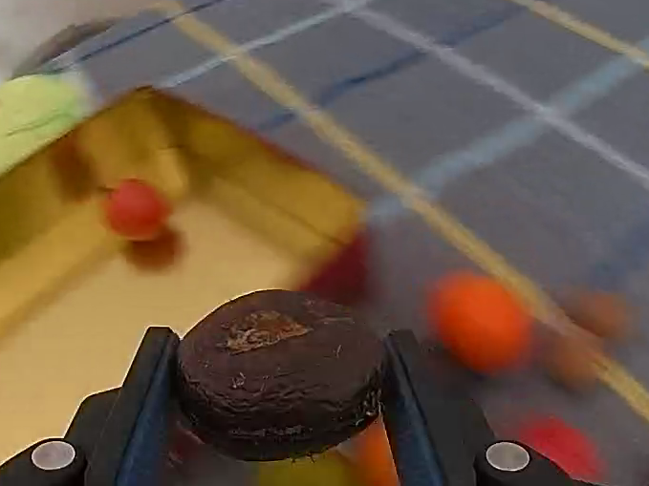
Someone ordered these by distance from the lens, farthest first: the red fruit at x=133, y=208, then the dark round fruit at x=276, y=376. Is that wrong or correct?
A: correct
B: wrong

A

If you listed the objects in the order a Hebrew reader scans a line, which comes last, the orange fruit at x=478, y=320 or the red fruit at x=133, y=208?
A: the red fruit
B: the orange fruit

A

If the photo were a map with north at the top, would the red fruit at x=133, y=208 be south of the dark round fruit at x=276, y=376?
A: no
B: yes

A

Along the camera's left-right direction, which way would the red fruit at x=133, y=208 have to move to get farther from the orange fruit at x=478, y=320: left or right?
A: right
B: left

B

If the dark round fruit at x=276, y=376 gets picked up only if it is not farther from the camera than the red fruit at x=133, y=208, does the dark round fruit at x=276, y=376 get picked up?
A: no
B: yes

B

